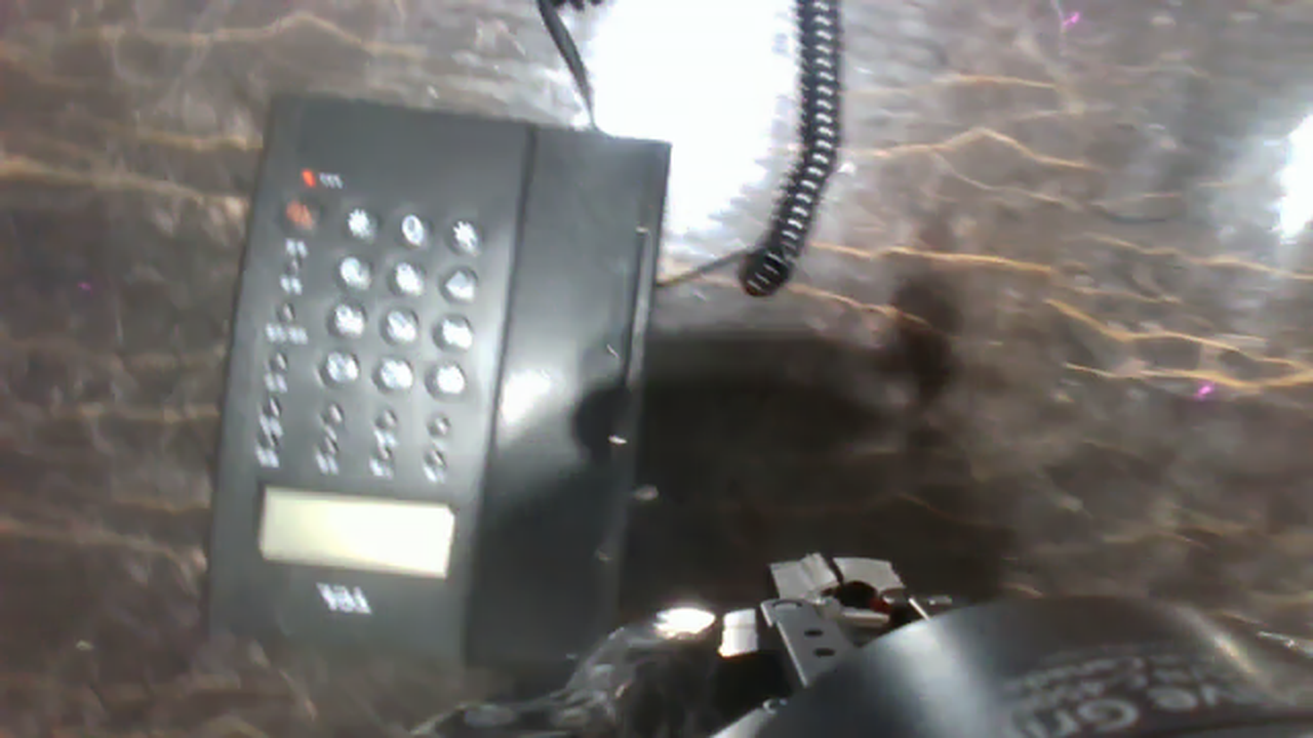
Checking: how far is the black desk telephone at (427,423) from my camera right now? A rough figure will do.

33 centimeters

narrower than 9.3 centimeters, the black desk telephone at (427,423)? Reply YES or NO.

NO

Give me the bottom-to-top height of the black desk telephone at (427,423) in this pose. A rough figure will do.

5 centimeters

